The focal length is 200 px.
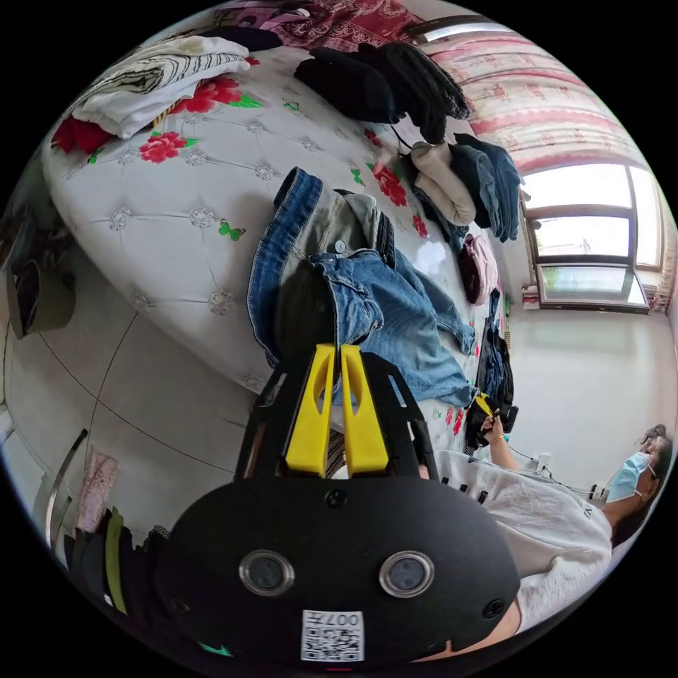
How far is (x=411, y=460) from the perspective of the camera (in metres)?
0.060

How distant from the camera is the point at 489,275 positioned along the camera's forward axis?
72.9 cm

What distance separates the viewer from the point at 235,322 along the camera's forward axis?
22.4cm

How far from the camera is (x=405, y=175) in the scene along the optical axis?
0.470m

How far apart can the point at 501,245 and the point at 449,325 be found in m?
1.725

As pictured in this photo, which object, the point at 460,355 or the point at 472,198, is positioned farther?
the point at 460,355

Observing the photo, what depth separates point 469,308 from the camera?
30.99 inches

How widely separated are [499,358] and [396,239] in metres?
1.233

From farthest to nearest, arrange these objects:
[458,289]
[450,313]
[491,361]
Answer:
[491,361] → [458,289] → [450,313]

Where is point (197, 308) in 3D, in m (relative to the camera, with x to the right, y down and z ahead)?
(-0.168, -0.042, 0.195)

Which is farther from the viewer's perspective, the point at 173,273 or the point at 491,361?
the point at 491,361

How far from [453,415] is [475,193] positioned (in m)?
0.808

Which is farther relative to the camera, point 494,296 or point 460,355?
point 494,296

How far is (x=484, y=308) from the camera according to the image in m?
1.017

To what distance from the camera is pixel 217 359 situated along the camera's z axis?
0.725 ft

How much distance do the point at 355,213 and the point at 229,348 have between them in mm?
289

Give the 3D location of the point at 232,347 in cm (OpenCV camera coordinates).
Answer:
(-13.5, 0.4, 22.5)

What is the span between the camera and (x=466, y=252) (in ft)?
2.152

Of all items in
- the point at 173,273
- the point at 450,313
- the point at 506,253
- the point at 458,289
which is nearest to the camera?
the point at 173,273

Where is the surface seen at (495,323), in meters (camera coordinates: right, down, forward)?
(1.221, -0.164, 1.283)

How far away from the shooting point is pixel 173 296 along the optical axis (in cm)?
17.6

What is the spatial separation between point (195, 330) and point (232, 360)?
6.0 centimetres

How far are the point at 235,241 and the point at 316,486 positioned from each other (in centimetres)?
27.4
